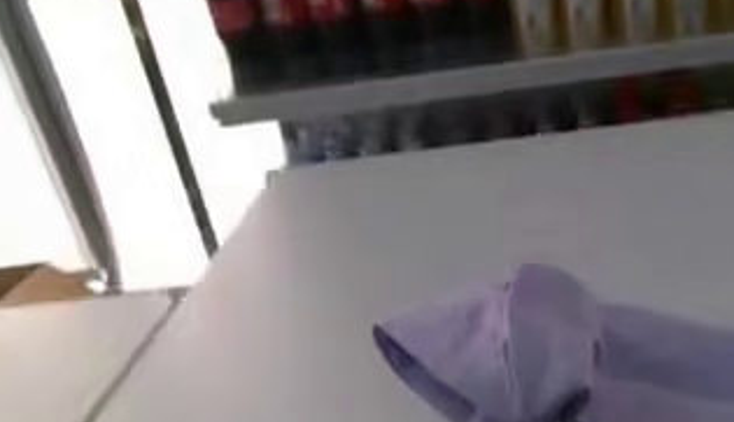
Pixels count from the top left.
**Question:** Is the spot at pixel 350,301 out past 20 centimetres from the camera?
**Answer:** yes

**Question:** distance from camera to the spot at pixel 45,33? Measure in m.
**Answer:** approximately 1.892 metres

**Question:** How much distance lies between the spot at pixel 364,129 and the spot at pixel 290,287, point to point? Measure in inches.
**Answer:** approximately 34.9 inches

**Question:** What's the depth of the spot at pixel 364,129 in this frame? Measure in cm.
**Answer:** approximately 132.9 centimetres

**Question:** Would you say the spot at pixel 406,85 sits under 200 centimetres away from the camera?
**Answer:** yes

